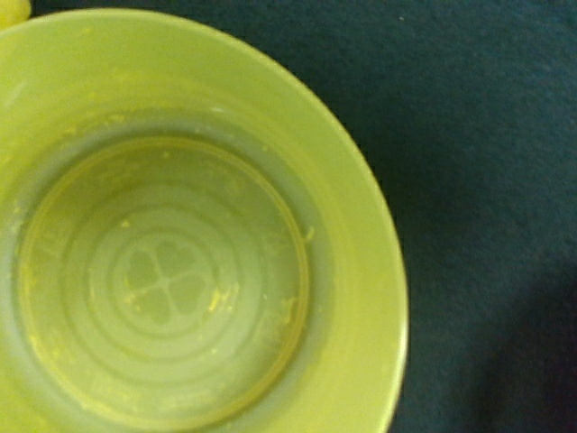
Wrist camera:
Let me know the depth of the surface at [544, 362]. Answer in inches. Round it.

6 inches or so.

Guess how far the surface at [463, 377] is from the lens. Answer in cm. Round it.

About 15 centimetres.

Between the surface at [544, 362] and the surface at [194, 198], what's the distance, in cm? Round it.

Just about 11 centimetres.

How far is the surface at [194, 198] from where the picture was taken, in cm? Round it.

Roughly 15 centimetres.

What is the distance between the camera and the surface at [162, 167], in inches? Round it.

It's roughly 6 inches from the lens.

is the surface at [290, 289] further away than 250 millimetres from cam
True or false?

False

